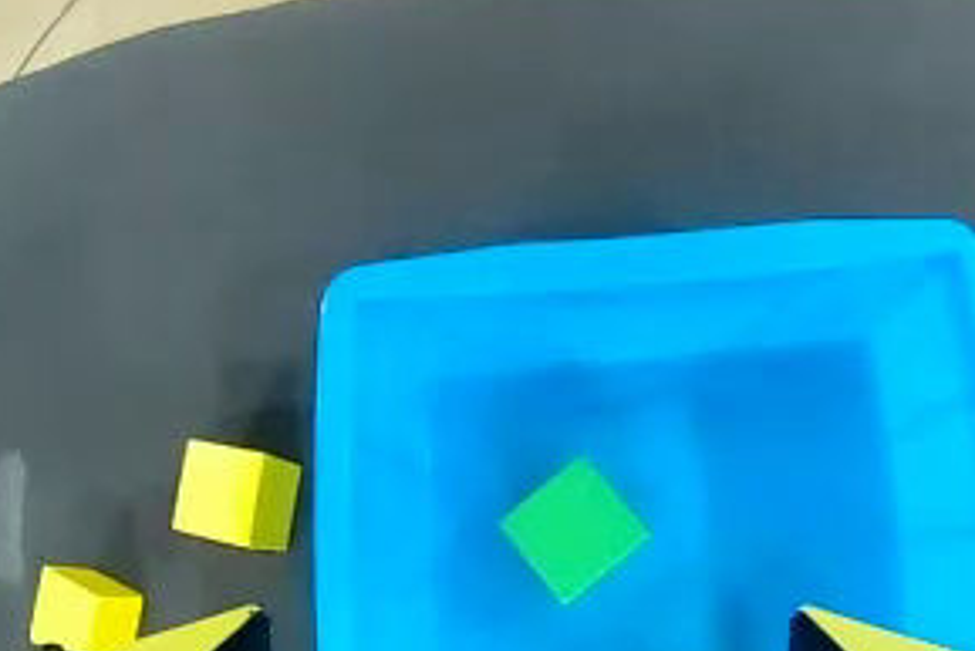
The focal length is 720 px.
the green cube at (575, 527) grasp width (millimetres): 29
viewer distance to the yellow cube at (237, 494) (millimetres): 202
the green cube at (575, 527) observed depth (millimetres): 183
